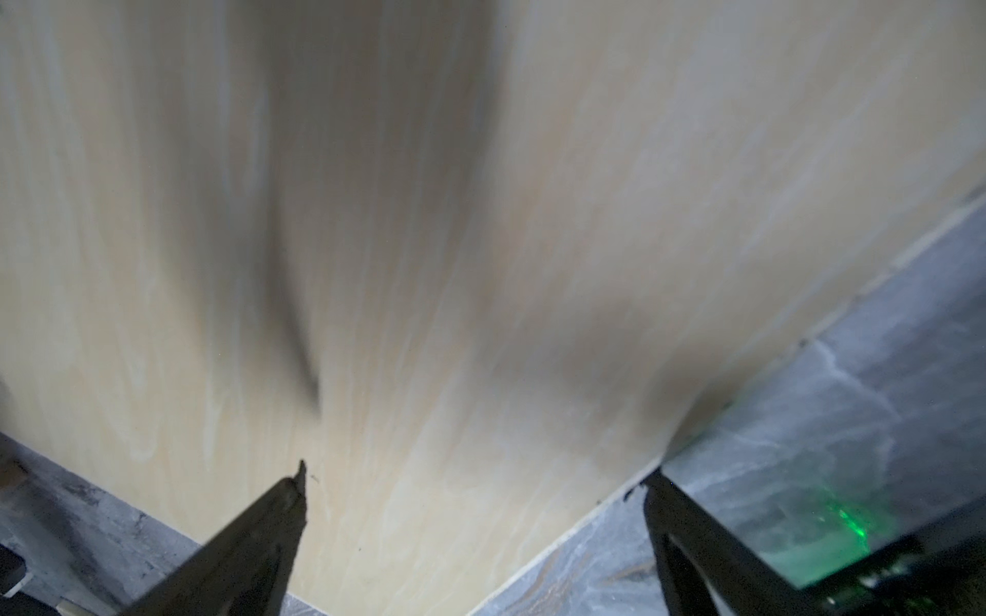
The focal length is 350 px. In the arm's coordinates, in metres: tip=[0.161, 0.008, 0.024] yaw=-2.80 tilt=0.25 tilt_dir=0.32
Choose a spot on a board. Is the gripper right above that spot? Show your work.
Board: pixel (436, 247)
Going straight down, the gripper lands at: (492, 449)
Offset right in the image ~ -0.015 m
Offset up in the image ~ 0.062 m
Image right, in the arm's axes = (cos(yaw), sin(yaw)) = (cos(-2.80), sin(-2.80)) = (-0.942, -0.335)
Image up, in the arm's axes = (-sin(yaw), cos(yaw)) = (0.335, -0.942)
Move = offset right * image right + offset up * image up = -0.015 * (-0.942, -0.335) + 0.062 * (0.335, -0.942) = (0.035, -0.053) m
Goal = tip + move = (0.161, 0.008) + (0.035, -0.053) = (0.196, -0.045) m
Length of the move = sqrt(0.035**2 + (-0.053)**2) = 0.064 m
Lined up (within 0.02 m)? 0.064 >= 0.02, so no
